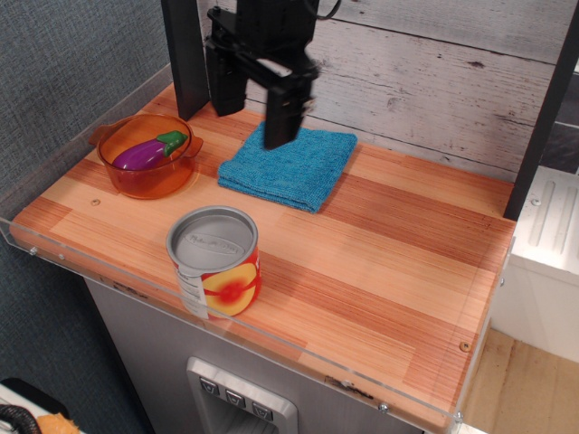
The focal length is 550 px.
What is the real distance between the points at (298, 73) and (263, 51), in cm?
2.9
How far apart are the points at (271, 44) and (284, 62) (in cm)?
1.8
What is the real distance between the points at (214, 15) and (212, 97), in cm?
5.6
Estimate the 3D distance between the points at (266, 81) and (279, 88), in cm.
2.1
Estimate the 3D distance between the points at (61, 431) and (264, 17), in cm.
24.6
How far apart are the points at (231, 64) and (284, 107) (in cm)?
6.3
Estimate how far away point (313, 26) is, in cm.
35.8
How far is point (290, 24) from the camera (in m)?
0.343
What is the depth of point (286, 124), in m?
0.370
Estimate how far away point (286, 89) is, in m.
0.338
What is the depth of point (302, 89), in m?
0.337
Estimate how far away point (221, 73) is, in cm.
38.3
